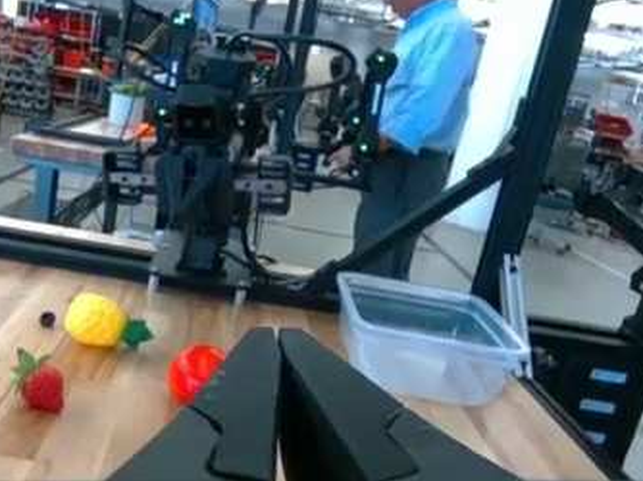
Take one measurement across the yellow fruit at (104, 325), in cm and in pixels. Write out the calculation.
Real span: about 7.3 cm
Edge pixels: (68, 308), (139, 343)
Apparent span = sqrt((139 - 68)^2 + (343 - 308)^2) = 79 px
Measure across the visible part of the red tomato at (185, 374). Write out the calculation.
Real span: about 4.8 cm
Edge pixels: (171, 393), (208, 346)
Apparent span = sqrt((208 - 171)^2 + (393 - 346)^2) = 60 px
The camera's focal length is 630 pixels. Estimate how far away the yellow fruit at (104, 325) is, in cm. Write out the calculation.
Distance = focal length * real span / apparent span = 630 * 7.3 / 79 = 58.2 cm
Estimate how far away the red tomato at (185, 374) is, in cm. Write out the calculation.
Distance = focal length * real span / apparent span = 630 * 4.8 / 60 = 50.4 cm
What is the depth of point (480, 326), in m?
0.689
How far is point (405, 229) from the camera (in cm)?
73.3
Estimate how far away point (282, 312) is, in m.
0.756
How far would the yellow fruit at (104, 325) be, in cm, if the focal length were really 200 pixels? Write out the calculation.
Distance = focal length * real span / apparent span = 200 * 7.3 / 79 = 18.5 cm
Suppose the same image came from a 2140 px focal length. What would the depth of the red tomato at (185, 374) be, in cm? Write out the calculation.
Distance = focal length * real span / apparent span = 2140 * 4.8 / 60 = 171.2 cm
